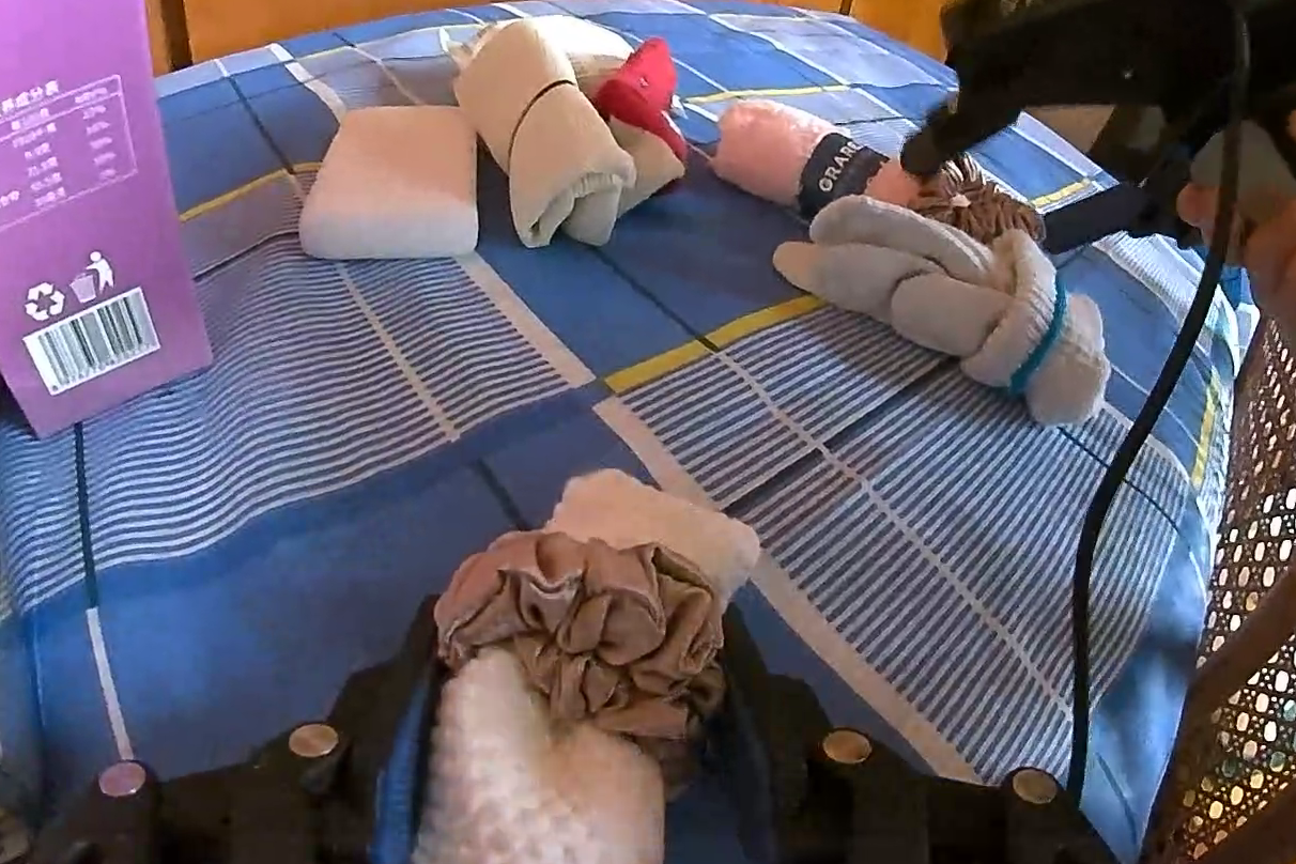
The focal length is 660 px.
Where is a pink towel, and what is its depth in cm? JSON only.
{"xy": [795, 149], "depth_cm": 22.9}
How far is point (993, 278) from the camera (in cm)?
17.2
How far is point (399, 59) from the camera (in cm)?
31.9
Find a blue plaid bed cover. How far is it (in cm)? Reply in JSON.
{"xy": [324, 448], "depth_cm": 14.7}
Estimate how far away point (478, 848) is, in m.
0.077
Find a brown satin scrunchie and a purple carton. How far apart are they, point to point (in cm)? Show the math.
Brown satin scrunchie: at (591, 619), depth ≈ 9.6 cm
Purple carton: at (46, 170), depth ≈ 9.5 cm
Gap in the image plane ≈ 14.1 cm
Depth gap = 9.6 − 9.5 = 0.1 cm
Distance = √(gap in the image plane² + depth gap²) = √(14.1² + 0.1²) = 14.1 cm
